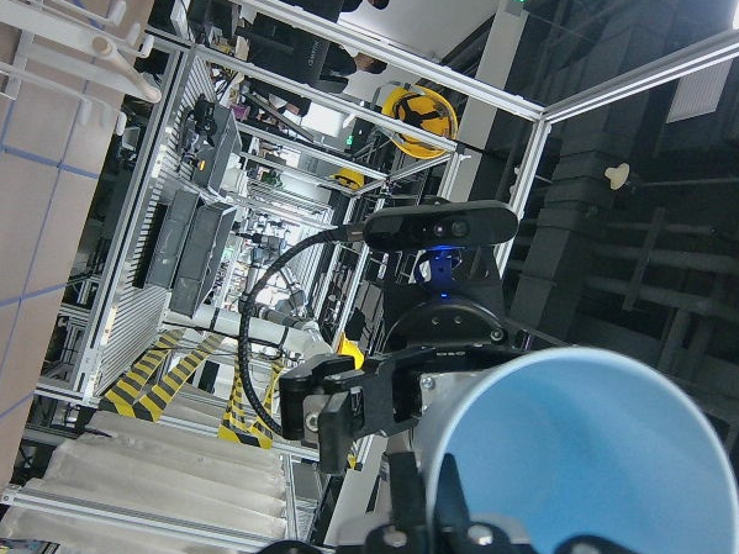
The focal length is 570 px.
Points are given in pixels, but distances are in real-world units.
Distance (the point at x=183, y=116, the point at x=175, y=195) - 26.1 centimeters.
direct distance the point at x=632, y=80–the point at x=25, y=360 - 123.2 centimeters.
viewer distance to the point at x=505, y=373 - 15.7 centimeters.
the point at x=48, y=35 or the point at x=175, y=195 in front - The point at x=48, y=35.
depth of the point at x=25, y=360 - 112.0 centimeters.
the point at x=644, y=453 distance from lens - 17.5 centimeters.
distance from the point at x=644, y=453 to the point at x=48, y=35 - 58.3 centimeters.
the point at x=632, y=80 depth - 96.8 centimeters.
